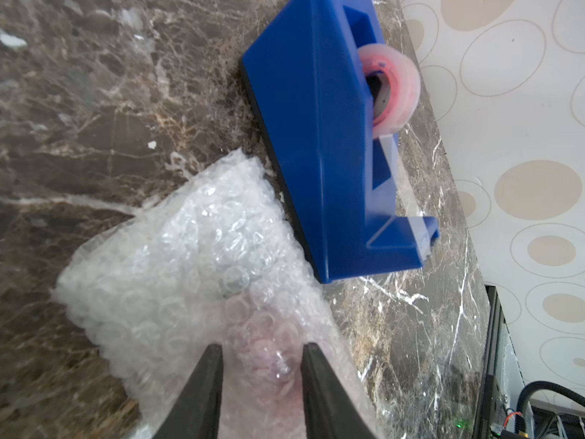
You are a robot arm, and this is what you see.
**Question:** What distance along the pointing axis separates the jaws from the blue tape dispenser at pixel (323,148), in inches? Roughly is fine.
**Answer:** Around 3 inches to go.

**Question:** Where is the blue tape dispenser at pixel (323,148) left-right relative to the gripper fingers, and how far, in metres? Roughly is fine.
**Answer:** 0.03 metres right or so.

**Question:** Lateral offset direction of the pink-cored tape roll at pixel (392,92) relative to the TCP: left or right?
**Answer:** That's right.

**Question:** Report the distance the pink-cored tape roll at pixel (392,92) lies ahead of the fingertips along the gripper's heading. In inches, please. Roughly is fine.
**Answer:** Looks like 3 inches.

